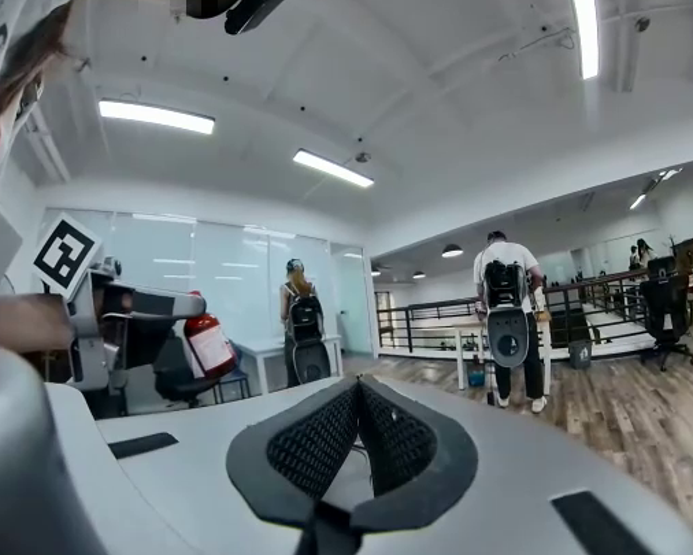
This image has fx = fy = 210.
I'd like the distance from the camera to the bottle at x=207, y=347. [m] Just the number. 0.21
Is the surface at x=459, y=128 in excess of 1 m from the lens? Yes or no? Yes.
Depth reading at the surface at x=344, y=370? [m] Just the number. 3.36
depth of the surface at x=373, y=217
[m] Just the number. 4.54
Do you think the surface at x=452, y=351 or the surface at x=508, y=137 is closer to the camera? surface at x=508, y=137
I'd like to know the distance between the bottle at x=207, y=347 and the surface at x=344, y=370. [m] Just the number. 3.50
Quick one: the surface at x=512, y=189 or the surface at x=423, y=365, which is farther out from the camera? surface at x=423, y=365
